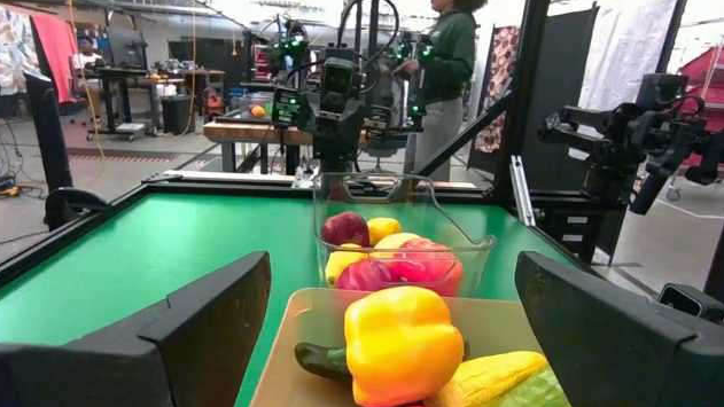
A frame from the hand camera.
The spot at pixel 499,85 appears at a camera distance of 431.8 cm.
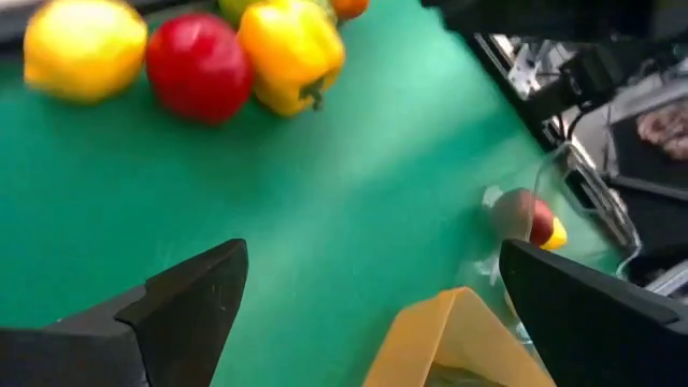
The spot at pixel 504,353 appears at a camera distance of 29.2 cm.
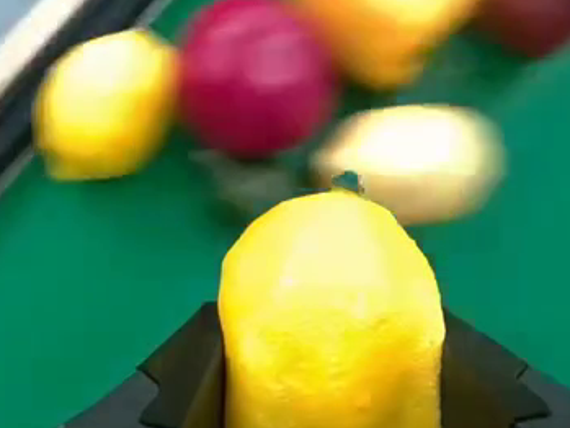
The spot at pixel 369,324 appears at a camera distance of 7.9 cm.
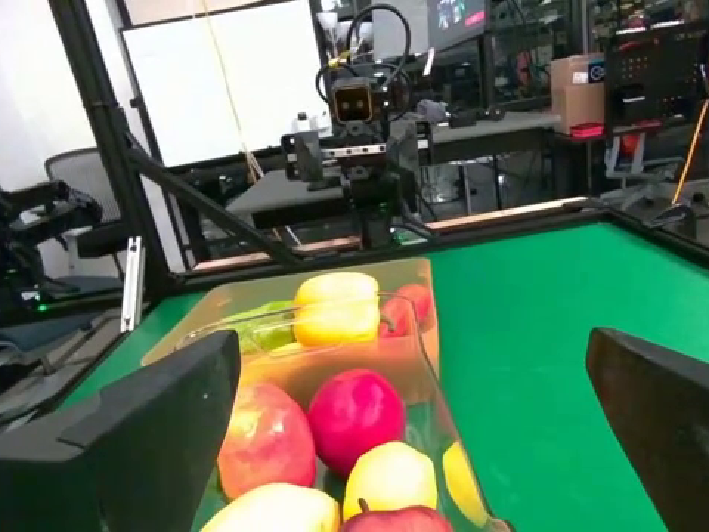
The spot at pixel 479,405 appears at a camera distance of 37.9 cm.
